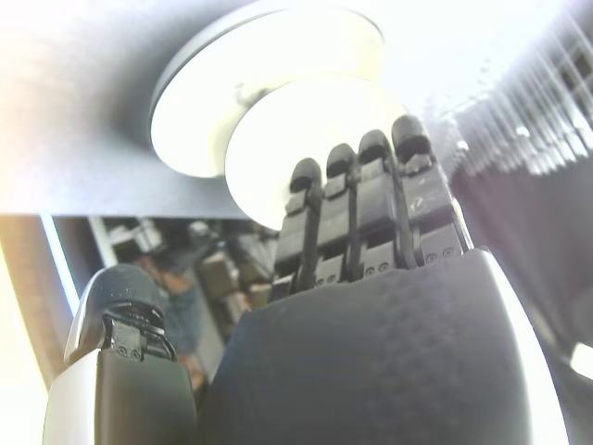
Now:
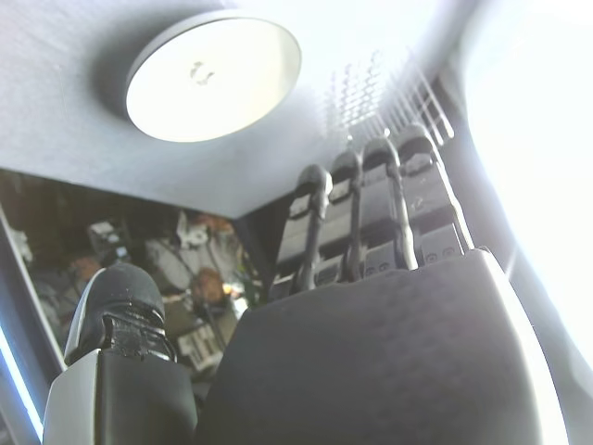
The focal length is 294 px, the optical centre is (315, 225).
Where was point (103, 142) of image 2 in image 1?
[156, 178]
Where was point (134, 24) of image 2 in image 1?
[146, 39]
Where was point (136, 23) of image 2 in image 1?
[147, 37]
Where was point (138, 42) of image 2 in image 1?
[158, 61]
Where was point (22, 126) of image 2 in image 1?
[64, 177]
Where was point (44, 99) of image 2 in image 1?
[74, 147]
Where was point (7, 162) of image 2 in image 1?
[65, 211]
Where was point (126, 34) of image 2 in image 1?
[140, 54]
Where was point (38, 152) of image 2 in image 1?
[92, 198]
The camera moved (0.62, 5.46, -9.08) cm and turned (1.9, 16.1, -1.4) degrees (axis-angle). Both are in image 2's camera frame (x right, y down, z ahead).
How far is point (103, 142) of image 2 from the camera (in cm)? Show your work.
Match in image 1: (156, 178)
Lens distortion: too large to triangulate
Depth by eye ≈ 34.7 cm
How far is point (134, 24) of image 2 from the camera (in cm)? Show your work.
Match in image 1: (146, 39)
Lens distortion: too large to triangulate
Depth by eye ≈ 22.7 cm
